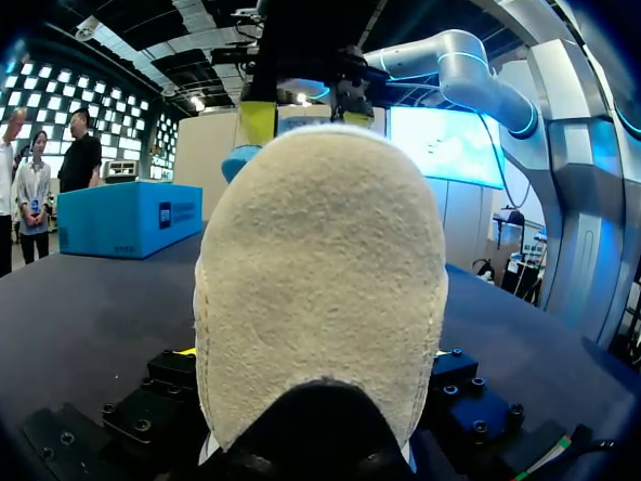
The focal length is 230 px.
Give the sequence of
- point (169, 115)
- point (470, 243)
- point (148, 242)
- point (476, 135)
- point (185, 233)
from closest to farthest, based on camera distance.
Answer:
point (148, 242), point (185, 233), point (476, 135), point (470, 243), point (169, 115)

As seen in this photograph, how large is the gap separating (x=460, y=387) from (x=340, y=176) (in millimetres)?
78

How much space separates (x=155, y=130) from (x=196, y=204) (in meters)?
6.436

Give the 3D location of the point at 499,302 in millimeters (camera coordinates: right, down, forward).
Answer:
(269, 88, 255)

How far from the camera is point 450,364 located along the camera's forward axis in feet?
0.215

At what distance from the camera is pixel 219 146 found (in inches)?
87.71

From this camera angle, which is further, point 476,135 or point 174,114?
point 174,114

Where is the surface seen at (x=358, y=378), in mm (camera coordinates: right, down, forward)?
(9, 31, 44)

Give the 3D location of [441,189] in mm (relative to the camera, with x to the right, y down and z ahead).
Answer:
(1365, -596, 2296)

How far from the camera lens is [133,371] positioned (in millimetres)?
94

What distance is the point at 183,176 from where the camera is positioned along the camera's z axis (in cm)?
224.8

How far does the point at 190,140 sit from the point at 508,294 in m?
2.917

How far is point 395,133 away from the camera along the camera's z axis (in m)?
1.820

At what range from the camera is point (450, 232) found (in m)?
2.308

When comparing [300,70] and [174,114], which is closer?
[300,70]

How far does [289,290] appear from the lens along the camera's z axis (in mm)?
48

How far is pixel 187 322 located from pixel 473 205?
107.46 inches

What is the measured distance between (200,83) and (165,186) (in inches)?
230.37

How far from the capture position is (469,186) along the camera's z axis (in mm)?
2124

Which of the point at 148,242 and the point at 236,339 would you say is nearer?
the point at 236,339

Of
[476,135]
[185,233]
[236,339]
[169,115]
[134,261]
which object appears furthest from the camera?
[169,115]

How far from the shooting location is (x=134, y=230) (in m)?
0.306

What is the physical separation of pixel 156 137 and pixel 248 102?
6905mm
